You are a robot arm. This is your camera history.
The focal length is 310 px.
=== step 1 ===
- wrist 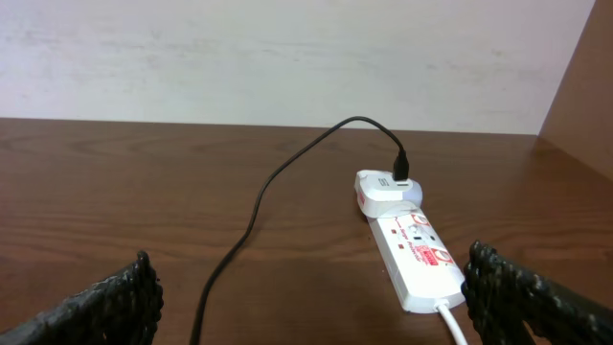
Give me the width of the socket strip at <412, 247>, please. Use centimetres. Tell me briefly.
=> Looks like 6.2 centimetres.
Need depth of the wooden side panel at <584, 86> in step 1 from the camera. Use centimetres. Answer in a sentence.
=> The wooden side panel at <584, 86> in step 1 sits about 55.8 centimetres away.
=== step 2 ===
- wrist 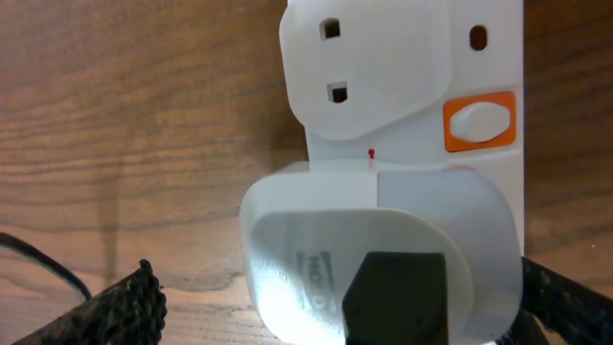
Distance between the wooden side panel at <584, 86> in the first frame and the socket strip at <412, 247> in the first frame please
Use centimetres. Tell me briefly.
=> About 52.8 centimetres, straight-line.
